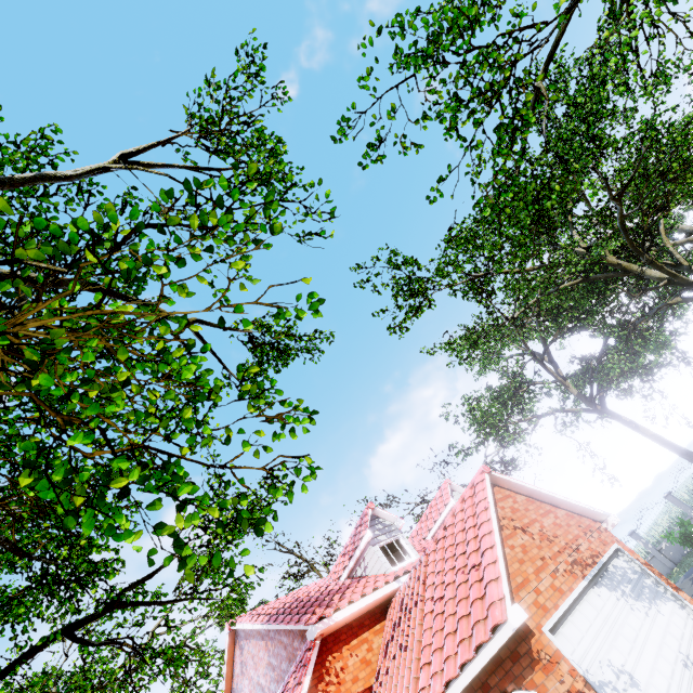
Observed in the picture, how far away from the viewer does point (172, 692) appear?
2103cm

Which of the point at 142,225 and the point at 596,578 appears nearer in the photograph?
the point at 142,225

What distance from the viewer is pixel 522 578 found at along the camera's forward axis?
7004 mm

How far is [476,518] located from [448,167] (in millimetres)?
7724

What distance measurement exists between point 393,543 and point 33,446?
1483 cm

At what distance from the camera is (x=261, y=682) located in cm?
1225

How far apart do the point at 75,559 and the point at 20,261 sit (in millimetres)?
8795

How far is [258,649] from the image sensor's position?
12.6 m

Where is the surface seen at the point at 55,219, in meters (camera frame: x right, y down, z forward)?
(-6.26, -2.74, 7.46)

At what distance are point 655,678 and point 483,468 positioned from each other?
462cm

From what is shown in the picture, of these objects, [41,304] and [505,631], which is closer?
[41,304]

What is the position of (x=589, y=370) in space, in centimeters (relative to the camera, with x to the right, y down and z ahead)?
(1631, 163, 2325)

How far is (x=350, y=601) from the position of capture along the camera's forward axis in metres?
11.6

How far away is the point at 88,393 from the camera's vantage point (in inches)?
135

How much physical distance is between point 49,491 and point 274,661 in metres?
13.1

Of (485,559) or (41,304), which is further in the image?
(485,559)

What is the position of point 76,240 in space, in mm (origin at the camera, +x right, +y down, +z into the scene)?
(-2490, -973, 3193)

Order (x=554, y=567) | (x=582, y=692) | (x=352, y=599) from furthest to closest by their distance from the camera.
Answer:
1. (x=352, y=599)
2. (x=554, y=567)
3. (x=582, y=692)

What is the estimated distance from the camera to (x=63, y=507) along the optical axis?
2629 mm

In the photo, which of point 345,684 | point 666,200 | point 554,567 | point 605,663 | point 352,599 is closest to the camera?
point 605,663

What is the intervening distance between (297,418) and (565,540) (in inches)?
324

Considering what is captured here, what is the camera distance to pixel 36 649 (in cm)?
795

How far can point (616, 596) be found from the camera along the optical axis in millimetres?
7785
